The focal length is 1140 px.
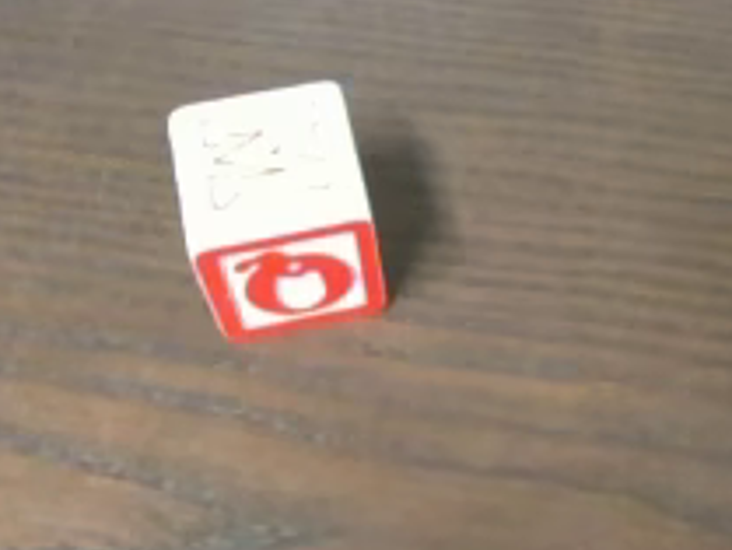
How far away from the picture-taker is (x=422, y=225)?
222mm

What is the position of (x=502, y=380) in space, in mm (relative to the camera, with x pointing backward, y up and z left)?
(-202, -19, -25)

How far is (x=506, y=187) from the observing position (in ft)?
0.738

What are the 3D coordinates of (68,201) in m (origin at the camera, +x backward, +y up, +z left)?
(-0.233, 0.013, 0.055)

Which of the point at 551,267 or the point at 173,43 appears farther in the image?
the point at 173,43

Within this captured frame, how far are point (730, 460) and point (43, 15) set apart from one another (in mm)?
171

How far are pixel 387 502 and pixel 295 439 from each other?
0.020m

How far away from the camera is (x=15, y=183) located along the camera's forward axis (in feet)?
0.778

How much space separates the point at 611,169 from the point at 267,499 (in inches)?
3.65

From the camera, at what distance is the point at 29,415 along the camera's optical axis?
0.209 m

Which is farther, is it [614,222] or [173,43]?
[173,43]

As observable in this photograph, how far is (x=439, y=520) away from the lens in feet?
0.621

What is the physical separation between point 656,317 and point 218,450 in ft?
0.268

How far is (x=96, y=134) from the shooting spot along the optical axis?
0.242m

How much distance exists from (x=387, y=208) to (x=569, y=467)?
64mm

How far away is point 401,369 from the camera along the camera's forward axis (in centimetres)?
20.6

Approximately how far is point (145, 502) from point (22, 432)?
0.086 ft

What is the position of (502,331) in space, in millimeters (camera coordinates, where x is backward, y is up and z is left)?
(-207, -10, -25)

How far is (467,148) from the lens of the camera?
0.231m

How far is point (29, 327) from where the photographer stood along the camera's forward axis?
0.219 m
